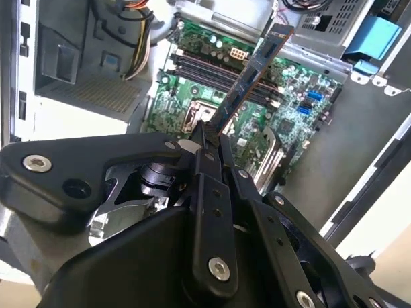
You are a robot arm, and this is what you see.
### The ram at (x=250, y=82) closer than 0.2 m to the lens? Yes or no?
Yes

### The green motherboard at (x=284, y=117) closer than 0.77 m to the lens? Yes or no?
Yes

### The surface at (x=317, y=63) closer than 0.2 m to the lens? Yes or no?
No

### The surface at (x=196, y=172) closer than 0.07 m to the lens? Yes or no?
No

